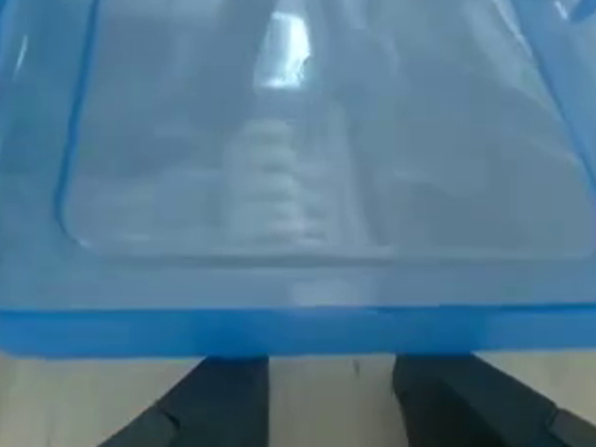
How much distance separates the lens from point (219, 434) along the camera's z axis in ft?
0.215

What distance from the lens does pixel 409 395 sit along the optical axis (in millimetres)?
97

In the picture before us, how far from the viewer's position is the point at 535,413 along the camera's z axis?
72 mm

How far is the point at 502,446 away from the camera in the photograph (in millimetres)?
67
